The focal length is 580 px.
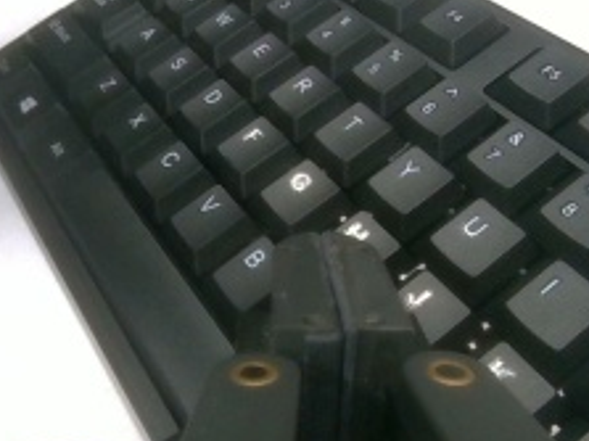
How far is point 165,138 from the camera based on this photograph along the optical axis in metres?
0.145

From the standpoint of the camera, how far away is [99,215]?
5.37 inches

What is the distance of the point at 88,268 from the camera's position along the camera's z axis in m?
0.131

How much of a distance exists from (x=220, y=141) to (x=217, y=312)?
4.5 cm

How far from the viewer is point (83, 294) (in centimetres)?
12.9

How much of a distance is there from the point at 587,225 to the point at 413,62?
5.6 cm

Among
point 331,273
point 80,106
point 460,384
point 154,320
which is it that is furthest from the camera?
point 80,106

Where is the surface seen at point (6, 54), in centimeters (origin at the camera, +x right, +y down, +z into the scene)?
(-9.1, -5.3, 17.9)

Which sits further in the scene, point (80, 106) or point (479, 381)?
point (80, 106)

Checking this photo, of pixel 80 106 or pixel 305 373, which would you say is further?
pixel 80 106

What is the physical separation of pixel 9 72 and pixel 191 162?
78 millimetres

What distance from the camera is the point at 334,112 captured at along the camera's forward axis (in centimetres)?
14.1

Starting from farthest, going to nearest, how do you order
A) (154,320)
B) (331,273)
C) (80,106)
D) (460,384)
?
(80,106), (154,320), (331,273), (460,384)

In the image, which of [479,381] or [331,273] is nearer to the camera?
[479,381]

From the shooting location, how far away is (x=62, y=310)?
0.144 meters

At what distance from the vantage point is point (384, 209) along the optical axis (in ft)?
0.400

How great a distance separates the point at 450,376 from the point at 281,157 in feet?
0.253

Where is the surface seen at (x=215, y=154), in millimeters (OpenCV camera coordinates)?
(-19, -16, 139)

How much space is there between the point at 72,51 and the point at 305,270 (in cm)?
12.4

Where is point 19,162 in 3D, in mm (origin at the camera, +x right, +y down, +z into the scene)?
(-76, -16, 156)

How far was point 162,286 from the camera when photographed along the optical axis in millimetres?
122

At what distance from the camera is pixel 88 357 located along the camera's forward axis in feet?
0.446

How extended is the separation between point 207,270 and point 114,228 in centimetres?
2.7
